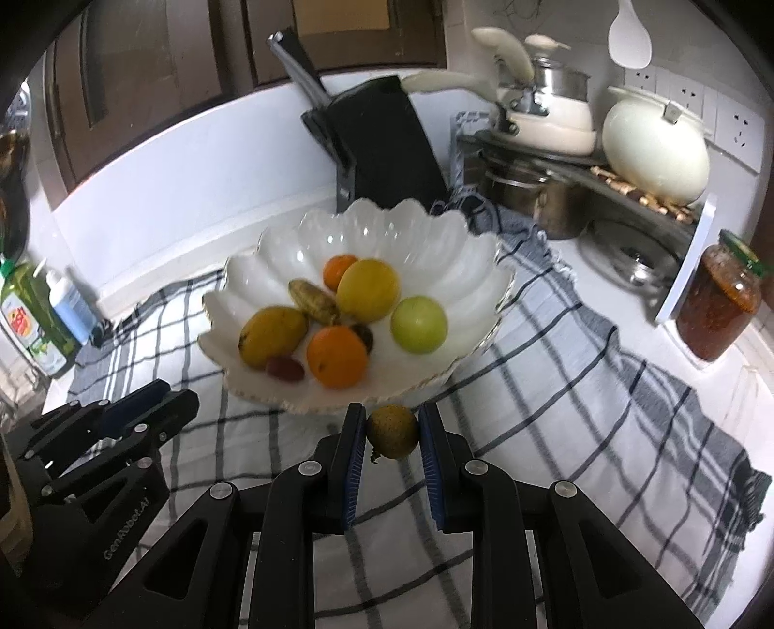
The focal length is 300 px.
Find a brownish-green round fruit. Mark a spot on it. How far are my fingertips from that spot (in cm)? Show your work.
Where the fingertips would meet: pixel (394, 415), depth ≈ 12.9 cm
Brownish-green round fruit: pixel (393, 431), depth ≈ 11.0 cm
Ahead = object depth − fingertip depth = 11.0 − 12.9 = -1.9 cm
Right of the fingertips ≈ 0.0 cm
Down from the fingertips ≈ 0.1 cm
Total distance = √(ahead² + right² + down²) = √((-1.9)² + 0.0² + 0.1²) = 1.9 cm
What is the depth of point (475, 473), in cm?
6.9
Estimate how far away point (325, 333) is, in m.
0.223
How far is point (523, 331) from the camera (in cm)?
26.9
